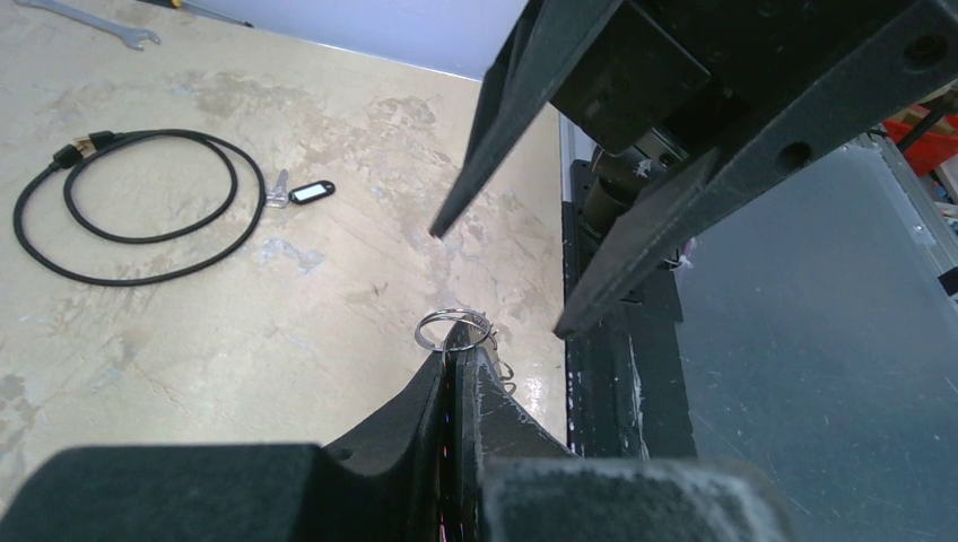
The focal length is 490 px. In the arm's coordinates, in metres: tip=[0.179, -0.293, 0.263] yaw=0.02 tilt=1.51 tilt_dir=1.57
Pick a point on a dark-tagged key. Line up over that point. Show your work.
Dark-tagged key: pixel (296, 192)
Spot straight below the gripper: (409, 521)
Offset right in the image ≈ -0.140 m
Offset up in the image ≈ 0.292 m
Image right, in the arm's axes = (cos(yaw), sin(yaw)) = (cos(0.02), sin(0.02)) = (1.000, 0.020)
Image up, in the arm's axes = (-sin(yaw), cos(yaw)) = (-0.020, 1.000)
Move = offset right · image right + offset up · image up = -0.140 · (1.000, 0.020) + 0.292 · (-0.020, 1.000) = (-0.146, 0.289) m
New position = tip + move = (0.179, -0.293) + (-0.146, 0.289) = (0.033, -0.004) m
Length of the move = √((-0.146)² + 0.289²) = 0.324 m
Lined up to begin with (within 0.02 m)? 0.324 ≥ 0.02, so no
